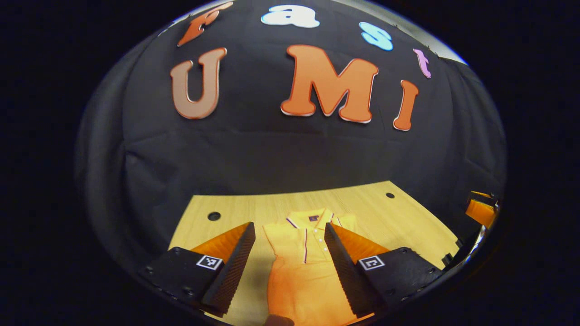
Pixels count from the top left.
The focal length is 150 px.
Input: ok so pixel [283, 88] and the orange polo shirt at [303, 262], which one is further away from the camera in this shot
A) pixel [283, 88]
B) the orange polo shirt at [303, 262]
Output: A) pixel [283, 88]
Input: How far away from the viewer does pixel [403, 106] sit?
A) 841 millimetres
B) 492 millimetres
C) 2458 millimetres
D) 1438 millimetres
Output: B) 492 millimetres
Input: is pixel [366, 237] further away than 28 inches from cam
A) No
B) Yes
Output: A) No
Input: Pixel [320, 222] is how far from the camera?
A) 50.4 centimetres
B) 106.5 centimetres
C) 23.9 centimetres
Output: A) 50.4 centimetres
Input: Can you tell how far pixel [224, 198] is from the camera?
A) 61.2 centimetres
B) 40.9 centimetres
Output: A) 61.2 centimetres
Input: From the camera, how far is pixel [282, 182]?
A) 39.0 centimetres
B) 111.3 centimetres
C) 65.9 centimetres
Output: C) 65.9 centimetres
